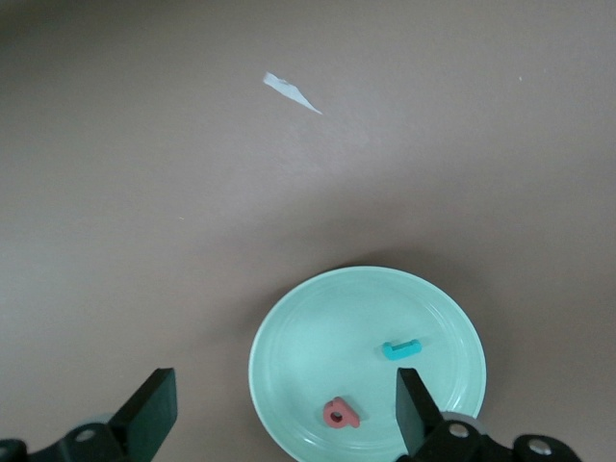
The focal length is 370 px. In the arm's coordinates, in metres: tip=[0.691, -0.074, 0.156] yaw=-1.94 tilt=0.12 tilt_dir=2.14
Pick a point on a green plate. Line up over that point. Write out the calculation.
Green plate: pixel (308, 337)
Spot straight below the gripper: (310, 279)
Gap right in the picture ≈ -0.004 m
Gap up in the picture ≈ -0.058 m
Picture right, in the arm's axes = (cos(yaw), sin(yaw)) = (cos(-1.94), sin(-1.94)) = (-0.361, -0.933)
Picture up, in the arm's axes = (-sin(yaw), cos(yaw)) = (0.933, -0.361)
Move = gap right · picture right + gap up · picture up = -0.004 · (-0.361, -0.933) + (-0.058) · (0.933, -0.361) = (-0.053, 0.025) m
New position = tip + move = (0.691, -0.074) + (-0.053, 0.025) = (0.638, -0.049) m
Distance to move = √((-0.053)² + 0.025²) = 0.059 m
Lined up to begin with (within 0.02 m)? 0.059 ≥ 0.02, so no
